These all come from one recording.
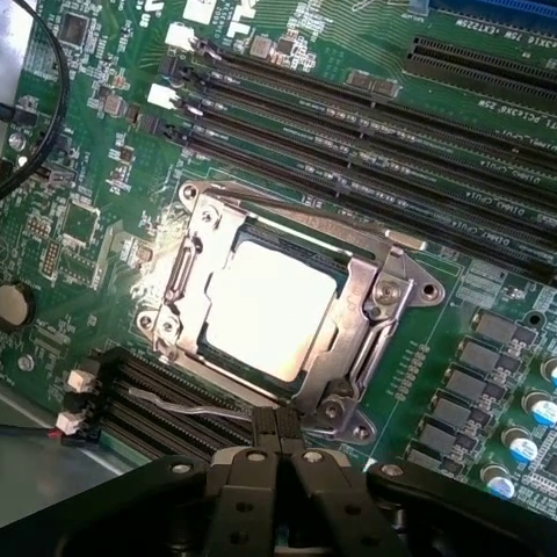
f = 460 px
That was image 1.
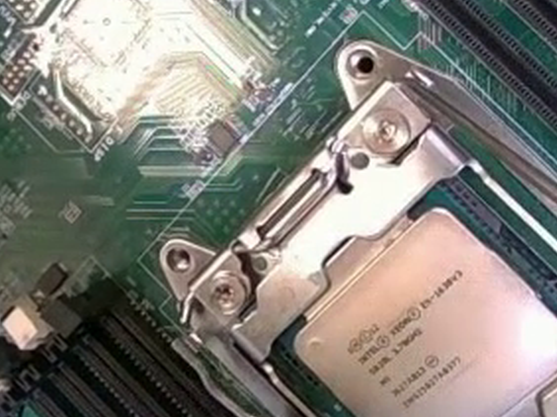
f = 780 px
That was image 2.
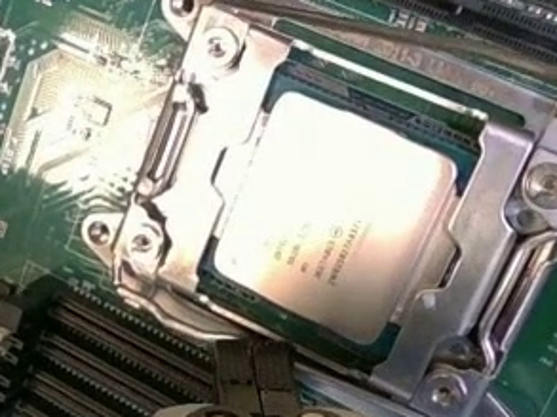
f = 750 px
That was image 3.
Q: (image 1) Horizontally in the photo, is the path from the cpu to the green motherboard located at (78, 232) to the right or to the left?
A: left
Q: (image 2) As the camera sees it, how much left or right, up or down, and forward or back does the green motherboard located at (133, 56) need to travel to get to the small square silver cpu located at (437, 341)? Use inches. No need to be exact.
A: 2 inches to the right, 2 inches down, 1 inch back
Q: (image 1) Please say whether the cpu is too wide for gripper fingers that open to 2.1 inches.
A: no
